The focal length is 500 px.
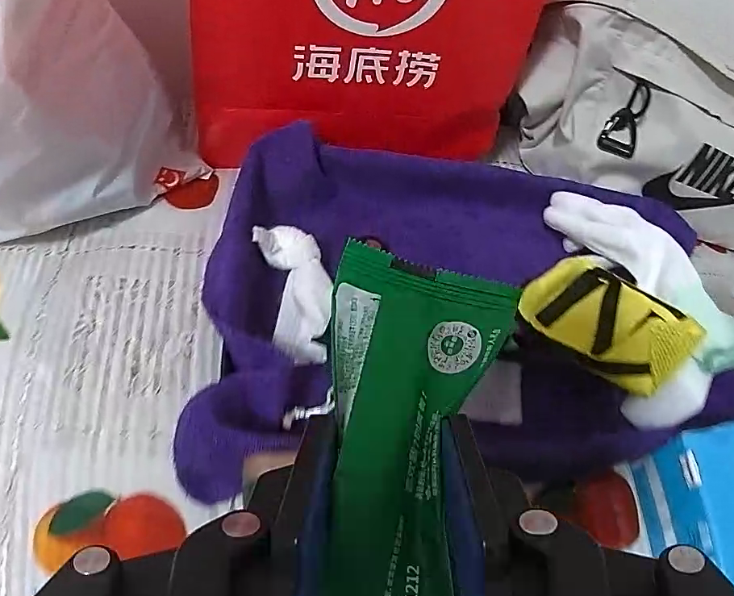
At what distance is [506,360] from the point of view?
10.89 inches

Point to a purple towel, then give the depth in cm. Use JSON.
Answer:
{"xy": [419, 220], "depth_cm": 34.1}

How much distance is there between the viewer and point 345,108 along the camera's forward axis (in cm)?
32.2

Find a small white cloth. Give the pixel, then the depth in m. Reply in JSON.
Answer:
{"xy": [294, 281], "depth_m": 0.276}

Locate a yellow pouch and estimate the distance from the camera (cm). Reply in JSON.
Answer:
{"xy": [609, 329], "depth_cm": 25.0}

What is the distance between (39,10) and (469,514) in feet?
0.86

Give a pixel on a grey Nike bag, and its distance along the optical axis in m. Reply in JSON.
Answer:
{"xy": [661, 131], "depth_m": 0.326}

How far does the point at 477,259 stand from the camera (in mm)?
329

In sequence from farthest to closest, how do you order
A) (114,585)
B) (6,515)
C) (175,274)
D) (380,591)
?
(175,274) → (6,515) → (380,591) → (114,585)

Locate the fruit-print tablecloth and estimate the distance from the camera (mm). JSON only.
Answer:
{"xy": [16, 373], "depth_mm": 229}

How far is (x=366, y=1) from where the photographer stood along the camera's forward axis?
25.9cm

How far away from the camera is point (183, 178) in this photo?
330 mm

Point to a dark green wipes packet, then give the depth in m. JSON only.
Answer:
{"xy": [403, 454], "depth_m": 0.118}

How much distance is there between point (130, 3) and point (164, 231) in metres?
0.20

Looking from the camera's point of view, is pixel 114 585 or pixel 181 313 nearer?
pixel 114 585

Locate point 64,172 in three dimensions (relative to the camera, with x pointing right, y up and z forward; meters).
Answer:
(-0.178, 0.073, 0.246)

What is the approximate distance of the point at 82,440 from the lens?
218 mm

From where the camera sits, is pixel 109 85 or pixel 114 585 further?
pixel 109 85

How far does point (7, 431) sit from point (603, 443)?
31.6 cm

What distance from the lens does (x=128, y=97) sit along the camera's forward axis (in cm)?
26.2

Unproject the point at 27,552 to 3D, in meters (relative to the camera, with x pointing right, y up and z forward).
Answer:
(-0.168, -0.123, 0.177)

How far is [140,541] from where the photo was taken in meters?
0.20

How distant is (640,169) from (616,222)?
0.279ft
